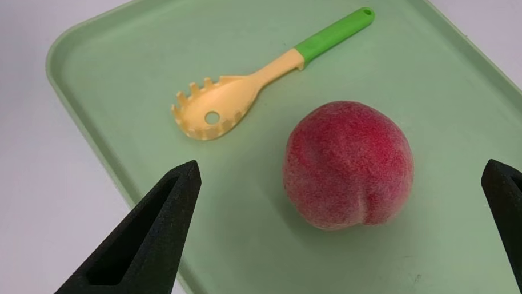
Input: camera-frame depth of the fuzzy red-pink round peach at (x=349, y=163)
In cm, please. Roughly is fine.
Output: About 17 centimetres
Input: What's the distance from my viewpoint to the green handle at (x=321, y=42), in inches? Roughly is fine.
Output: About 10 inches
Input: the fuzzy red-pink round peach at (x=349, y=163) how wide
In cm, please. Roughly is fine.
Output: About 7 centimetres
